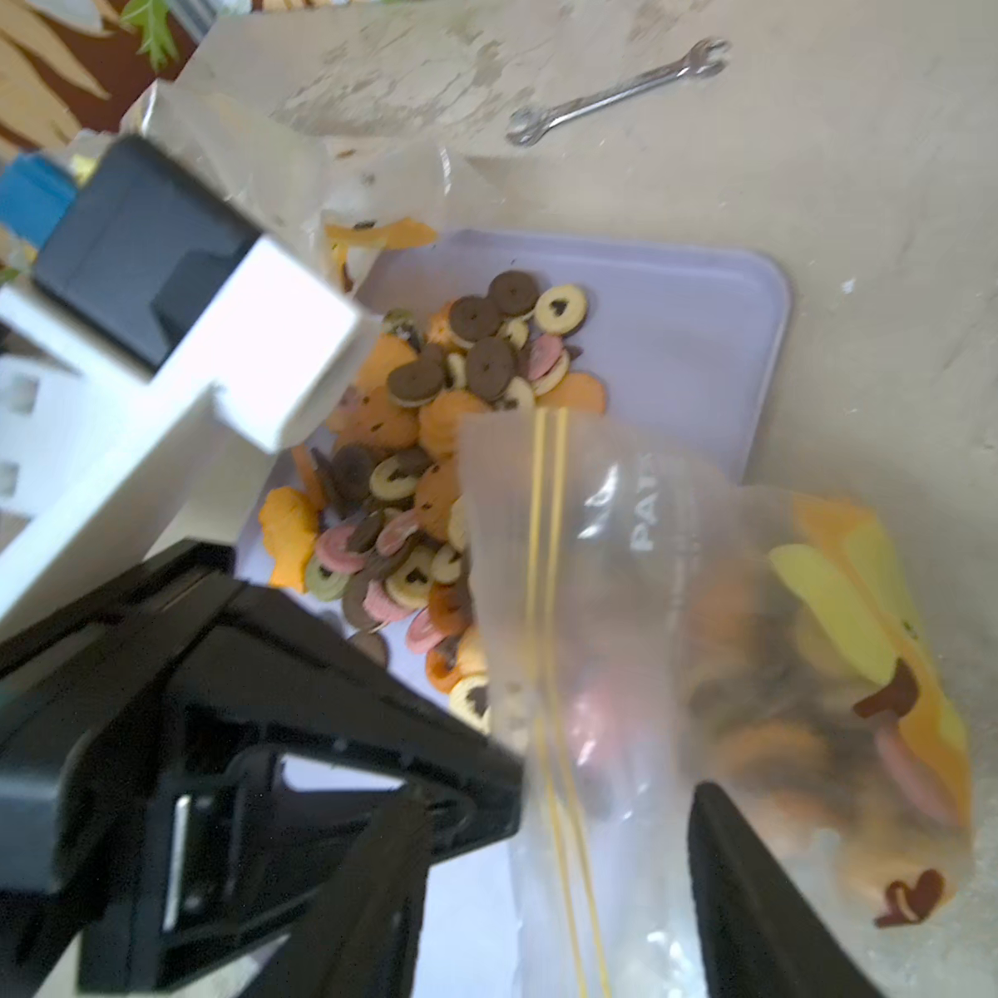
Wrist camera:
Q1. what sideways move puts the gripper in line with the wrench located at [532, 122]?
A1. 1.9 centimetres to the left

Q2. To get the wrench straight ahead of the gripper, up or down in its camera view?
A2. up

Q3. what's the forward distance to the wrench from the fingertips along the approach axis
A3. about 40.2 centimetres

